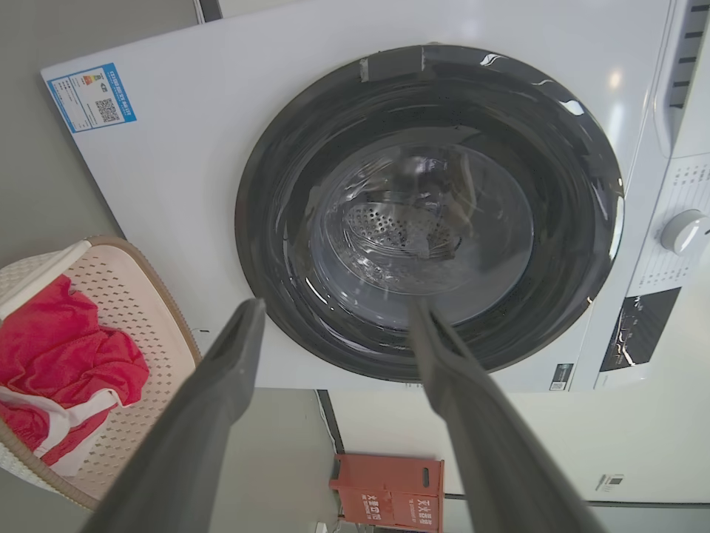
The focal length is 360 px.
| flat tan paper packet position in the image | no flat tan paper packet in view |
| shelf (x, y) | no shelf in this image |
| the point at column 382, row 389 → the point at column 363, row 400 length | 114 centimeters |
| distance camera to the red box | 199 centimeters |
